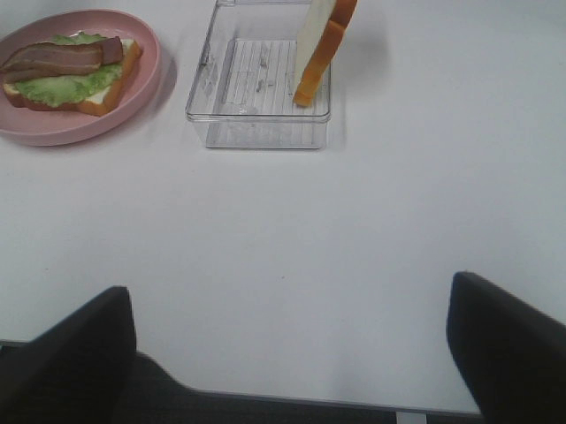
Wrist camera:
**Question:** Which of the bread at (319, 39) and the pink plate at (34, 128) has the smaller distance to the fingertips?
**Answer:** the bread

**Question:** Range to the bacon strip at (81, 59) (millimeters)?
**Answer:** 460mm

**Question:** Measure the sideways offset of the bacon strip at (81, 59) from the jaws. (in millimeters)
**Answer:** left: 200mm

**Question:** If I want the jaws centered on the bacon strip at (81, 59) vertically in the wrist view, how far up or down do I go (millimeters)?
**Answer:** up: 40mm

